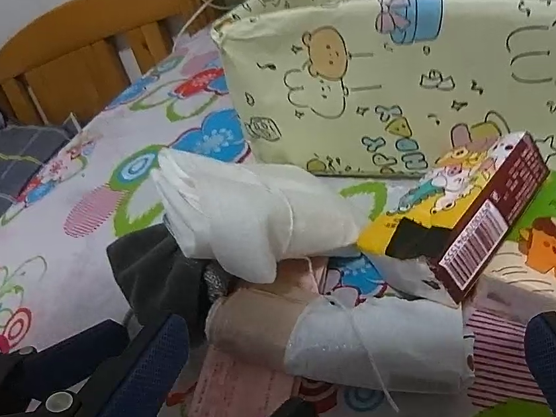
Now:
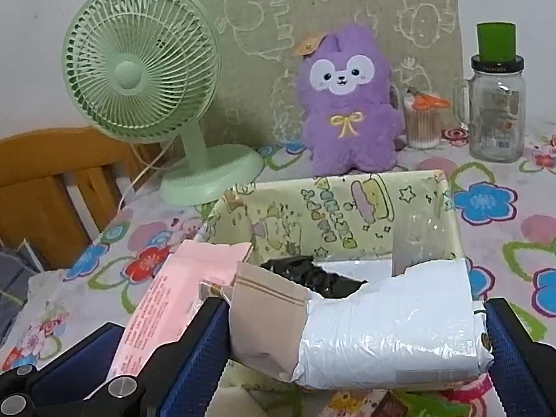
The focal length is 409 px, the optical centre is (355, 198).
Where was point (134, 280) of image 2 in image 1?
[183, 96]
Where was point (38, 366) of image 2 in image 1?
[55, 189]
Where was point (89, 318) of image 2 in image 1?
[125, 134]
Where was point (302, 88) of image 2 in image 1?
out of view
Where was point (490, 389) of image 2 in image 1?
out of view
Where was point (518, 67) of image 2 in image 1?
out of view
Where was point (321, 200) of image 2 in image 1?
out of view
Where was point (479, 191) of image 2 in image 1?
out of view
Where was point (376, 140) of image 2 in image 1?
out of view
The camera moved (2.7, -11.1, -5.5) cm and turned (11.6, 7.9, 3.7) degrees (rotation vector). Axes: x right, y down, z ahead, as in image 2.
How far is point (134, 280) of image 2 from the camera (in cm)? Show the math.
Match in image 1: (183, 96)
Lens distortion: too large to triangulate
Estimated depth ≈ 41.8 cm
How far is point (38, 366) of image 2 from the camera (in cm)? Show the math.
Match in image 1: (55, 189)
Lens distortion: too large to triangulate
Estimated depth ≈ 30.4 cm
